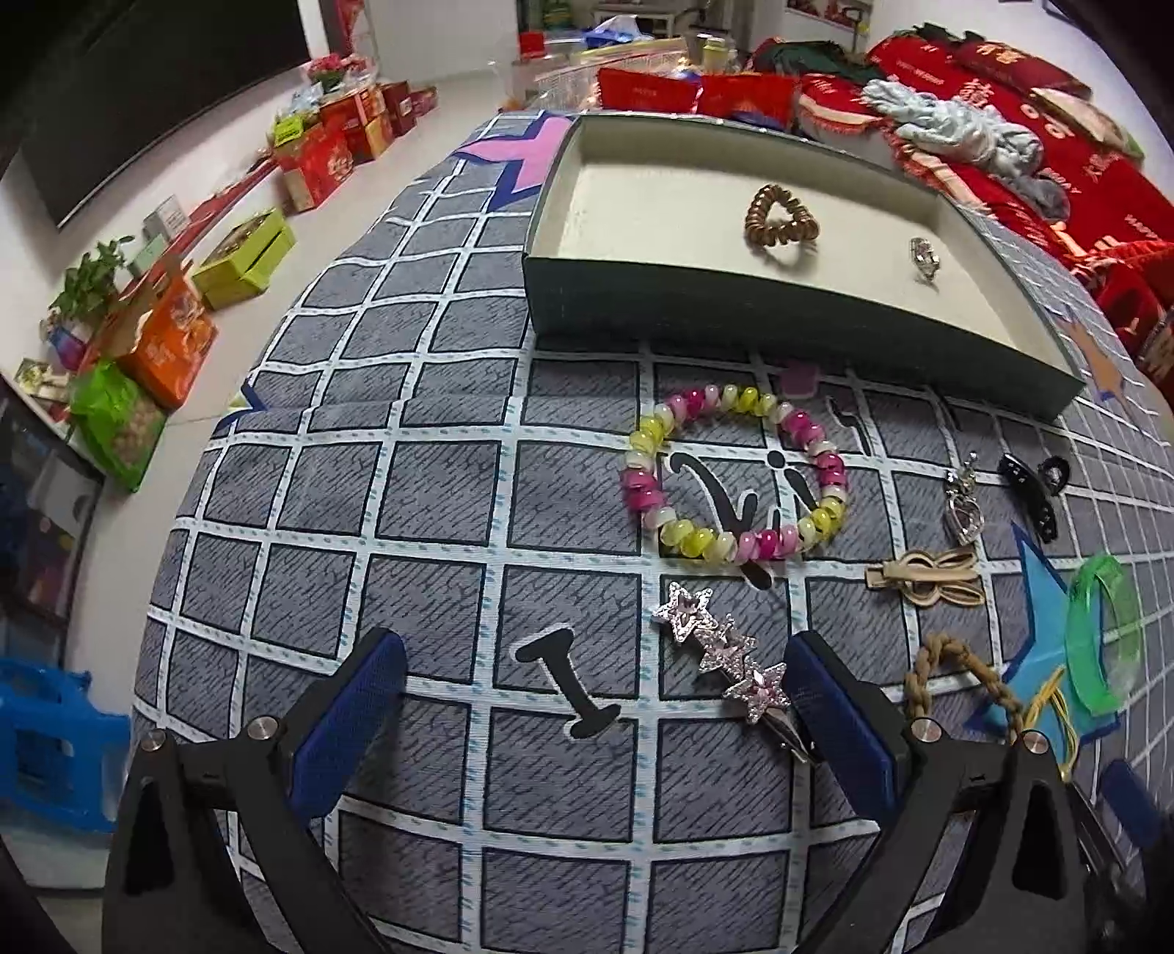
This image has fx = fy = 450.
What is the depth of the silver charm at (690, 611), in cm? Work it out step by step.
Actual size: about 1.4 cm
Opposite edges: (669, 590), (705, 627)
Size in the image = sqrt((705 - 669)^2 + (627 - 590)^2) = 52 px
Depth = focal length * actual size / size in the image = 450 * 1.4 / 52 = 12.1 cm
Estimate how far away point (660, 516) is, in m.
0.123
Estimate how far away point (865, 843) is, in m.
0.084
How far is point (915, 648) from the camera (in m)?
0.110
